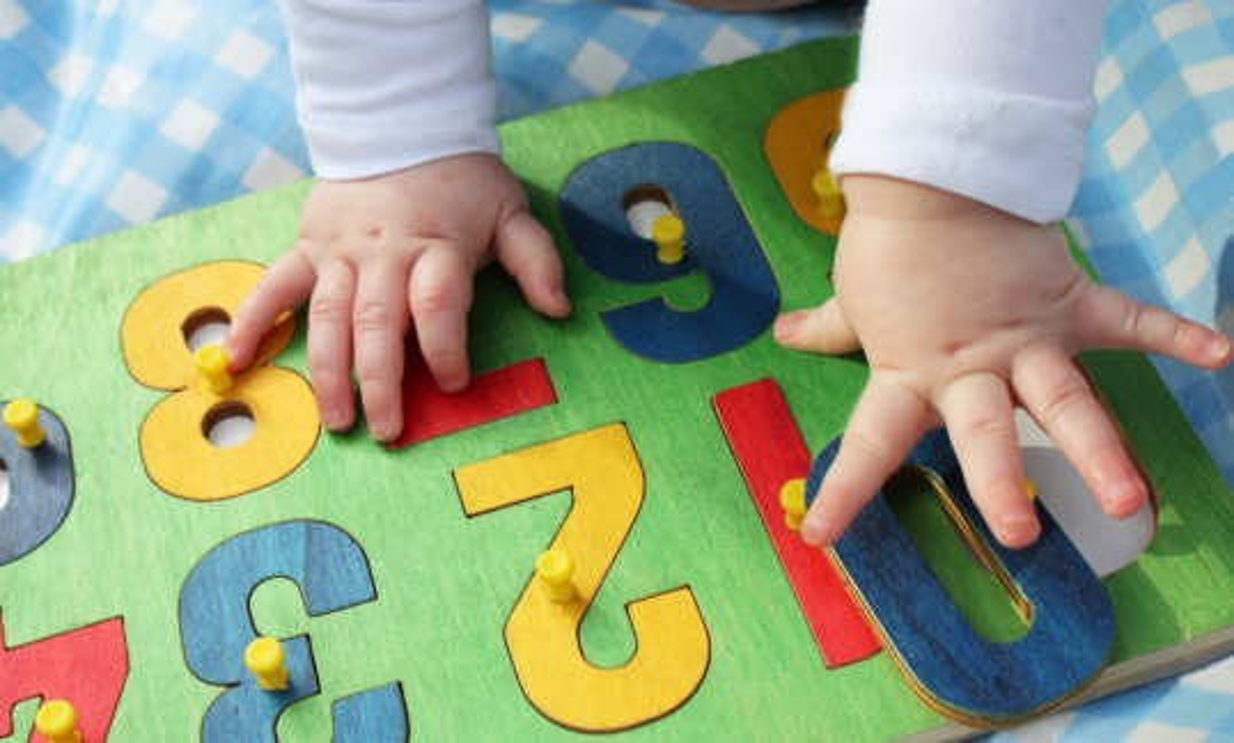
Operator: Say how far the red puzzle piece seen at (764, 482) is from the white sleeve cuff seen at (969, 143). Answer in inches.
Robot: ~3.8 inches
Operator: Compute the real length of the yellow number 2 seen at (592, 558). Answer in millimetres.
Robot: I'd say 70 millimetres.
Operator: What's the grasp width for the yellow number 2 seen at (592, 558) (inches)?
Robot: I'd estimate 1.7 inches.
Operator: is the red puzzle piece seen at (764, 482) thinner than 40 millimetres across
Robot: yes
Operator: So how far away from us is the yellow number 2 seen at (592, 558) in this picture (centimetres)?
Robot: Looks like 56.0 centimetres.
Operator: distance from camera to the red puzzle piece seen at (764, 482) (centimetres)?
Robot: The camera is 57.1 centimetres from the red puzzle piece seen at (764, 482).
